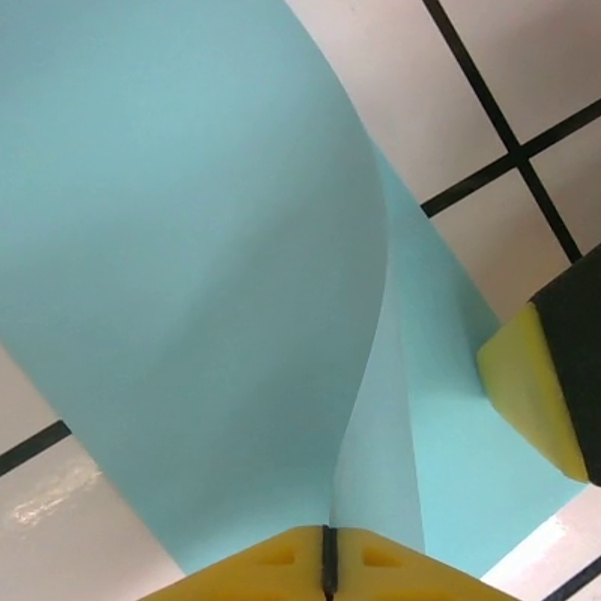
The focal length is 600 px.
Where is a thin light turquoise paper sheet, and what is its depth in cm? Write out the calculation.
Position in the image: (135, 166)
Opposite edges: (34, 379), (359, 126)
Size in pixels = sqrt((359 - 34)^2 + (379 - 126)^2) = 412 px
Physical size: about 9.5 cm
Depth = focal length * physical size / size in pixels = 600 * 9.5 / 412 = 13.8 cm
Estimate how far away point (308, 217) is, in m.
0.14
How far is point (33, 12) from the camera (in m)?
0.13
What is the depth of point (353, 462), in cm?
14.1
